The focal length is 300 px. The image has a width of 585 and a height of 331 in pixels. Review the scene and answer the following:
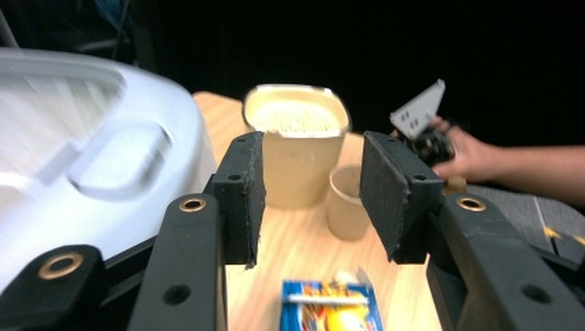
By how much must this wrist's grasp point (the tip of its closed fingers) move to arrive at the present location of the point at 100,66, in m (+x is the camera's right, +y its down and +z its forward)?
(-0.116, -0.057, 0.052)

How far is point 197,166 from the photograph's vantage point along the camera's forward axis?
11.8 cm

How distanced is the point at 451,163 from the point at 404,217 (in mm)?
381

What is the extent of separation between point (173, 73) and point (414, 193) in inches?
70.46

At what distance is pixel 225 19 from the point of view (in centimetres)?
139.5

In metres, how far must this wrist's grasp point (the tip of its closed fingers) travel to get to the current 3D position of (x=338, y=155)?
0.298

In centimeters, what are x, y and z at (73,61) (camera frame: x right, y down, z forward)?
(-12.4, -5.9, 16.8)

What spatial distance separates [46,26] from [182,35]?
1078mm

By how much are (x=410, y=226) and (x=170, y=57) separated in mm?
1756

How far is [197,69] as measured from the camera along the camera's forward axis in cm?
166.0

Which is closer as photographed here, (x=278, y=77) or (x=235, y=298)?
(x=235, y=298)

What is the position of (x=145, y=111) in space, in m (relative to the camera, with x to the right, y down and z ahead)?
(-0.063, -0.023, 0.127)

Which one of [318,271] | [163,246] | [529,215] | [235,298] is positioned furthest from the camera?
[529,215]

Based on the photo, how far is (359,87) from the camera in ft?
3.851

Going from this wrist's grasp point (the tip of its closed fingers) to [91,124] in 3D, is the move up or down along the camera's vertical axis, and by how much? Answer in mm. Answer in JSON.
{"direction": "up", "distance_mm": 27}

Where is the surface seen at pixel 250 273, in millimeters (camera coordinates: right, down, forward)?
(-49, 125, 347)

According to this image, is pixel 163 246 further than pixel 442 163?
No

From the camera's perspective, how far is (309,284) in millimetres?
302

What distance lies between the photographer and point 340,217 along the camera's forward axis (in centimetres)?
37.5

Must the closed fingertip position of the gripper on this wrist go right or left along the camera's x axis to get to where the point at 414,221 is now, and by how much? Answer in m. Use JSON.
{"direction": "right", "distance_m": 0.024}

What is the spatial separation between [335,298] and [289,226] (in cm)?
14.0

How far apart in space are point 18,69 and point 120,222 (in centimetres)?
15.3

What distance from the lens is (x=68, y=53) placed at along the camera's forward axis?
170.5 cm

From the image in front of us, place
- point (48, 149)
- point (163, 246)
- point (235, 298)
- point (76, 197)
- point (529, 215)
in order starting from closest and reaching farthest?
1. point (163, 246)
2. point (76, 197)
3. point (48, 149)
4. point (235, 298)
5. point (529, 215)

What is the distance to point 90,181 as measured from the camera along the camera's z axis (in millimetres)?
90

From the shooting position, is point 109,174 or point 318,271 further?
point 318,271

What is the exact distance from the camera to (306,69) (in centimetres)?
127.4
